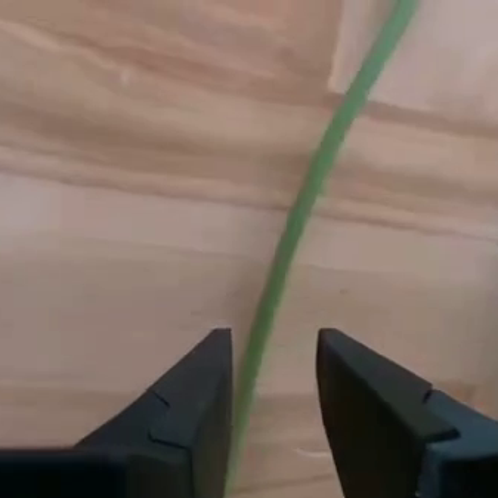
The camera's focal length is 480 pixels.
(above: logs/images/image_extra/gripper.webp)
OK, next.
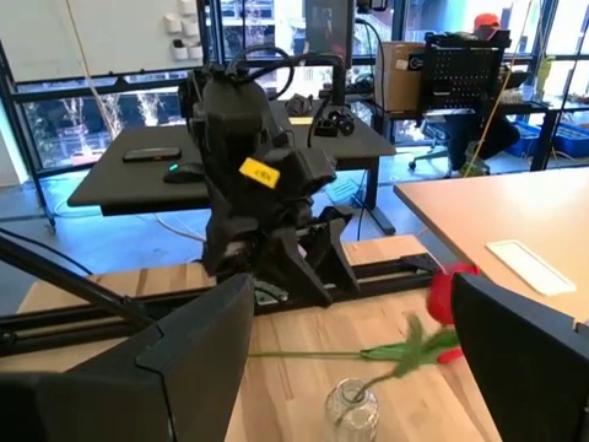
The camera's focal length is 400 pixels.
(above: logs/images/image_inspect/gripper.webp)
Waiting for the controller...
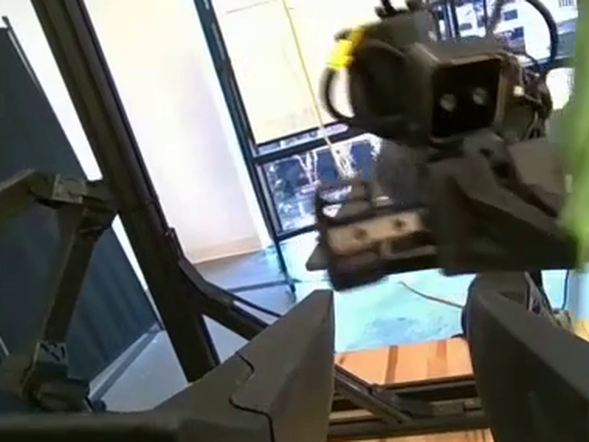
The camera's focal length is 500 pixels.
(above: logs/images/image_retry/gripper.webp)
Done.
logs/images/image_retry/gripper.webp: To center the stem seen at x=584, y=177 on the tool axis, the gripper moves 6.8 cm right and 0.9 cm up.
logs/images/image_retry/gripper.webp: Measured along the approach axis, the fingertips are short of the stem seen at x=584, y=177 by 7.5 cm.
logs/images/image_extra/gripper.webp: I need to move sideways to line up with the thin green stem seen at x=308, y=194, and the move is 0.9 cm right.
